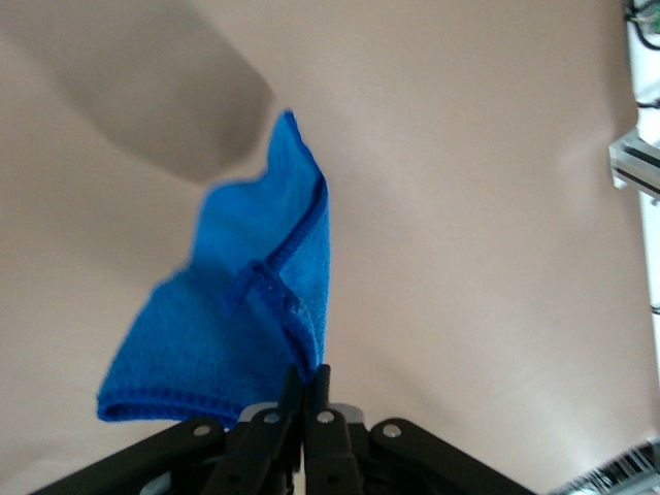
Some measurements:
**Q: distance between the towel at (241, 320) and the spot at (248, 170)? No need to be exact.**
That's roughly 22cm.

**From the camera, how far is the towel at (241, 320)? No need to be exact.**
25cm.

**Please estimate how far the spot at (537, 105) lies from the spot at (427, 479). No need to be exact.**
Roughly 49cm in a straight line.

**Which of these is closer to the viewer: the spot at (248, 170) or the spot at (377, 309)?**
Looks like the spot at (248, 170).

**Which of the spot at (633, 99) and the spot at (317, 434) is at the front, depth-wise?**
The spot at (317, 434) is closest.

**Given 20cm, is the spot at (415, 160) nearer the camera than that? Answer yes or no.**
No

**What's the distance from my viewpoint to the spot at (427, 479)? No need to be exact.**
Close to 9cm.

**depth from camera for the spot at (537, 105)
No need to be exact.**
Around 47cm.

